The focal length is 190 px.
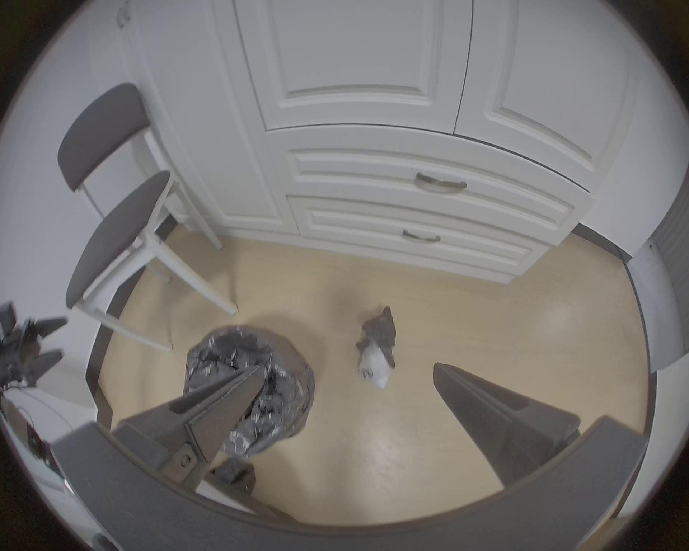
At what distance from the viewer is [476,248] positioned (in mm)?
471

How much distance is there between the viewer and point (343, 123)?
0.999 feet

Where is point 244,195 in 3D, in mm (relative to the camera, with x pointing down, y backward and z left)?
(-268, -545, 334)

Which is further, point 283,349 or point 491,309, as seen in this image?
point 491,309

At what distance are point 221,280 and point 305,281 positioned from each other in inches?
14.47

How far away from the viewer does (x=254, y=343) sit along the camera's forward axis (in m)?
0.316

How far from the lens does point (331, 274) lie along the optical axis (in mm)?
659

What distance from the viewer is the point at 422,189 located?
1.230ft

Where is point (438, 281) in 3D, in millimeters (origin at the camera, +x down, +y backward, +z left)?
(17, -610, -329)

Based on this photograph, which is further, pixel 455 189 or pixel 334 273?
pixel 334 273

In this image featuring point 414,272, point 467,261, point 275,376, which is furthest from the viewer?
point 414,272

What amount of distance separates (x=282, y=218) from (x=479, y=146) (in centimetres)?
57.8

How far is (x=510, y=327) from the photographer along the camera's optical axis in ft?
1.616

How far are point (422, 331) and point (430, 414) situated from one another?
0.789ft

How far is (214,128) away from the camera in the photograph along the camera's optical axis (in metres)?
0.344

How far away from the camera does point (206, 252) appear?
2.557ft

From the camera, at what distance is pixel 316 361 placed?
50.8 cm

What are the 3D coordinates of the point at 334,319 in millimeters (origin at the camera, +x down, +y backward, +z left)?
(134, -570, 29)

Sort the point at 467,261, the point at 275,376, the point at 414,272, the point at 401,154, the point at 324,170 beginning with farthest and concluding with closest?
the point at 414,272 > the point at 467,261 > the point at 324,170 > the point at 401,154 > the point at 275,376

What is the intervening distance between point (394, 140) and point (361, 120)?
75 mm

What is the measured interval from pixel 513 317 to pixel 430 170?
1.909 feet

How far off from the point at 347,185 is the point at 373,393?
53.9cm

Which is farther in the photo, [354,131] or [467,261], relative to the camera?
[467,261]
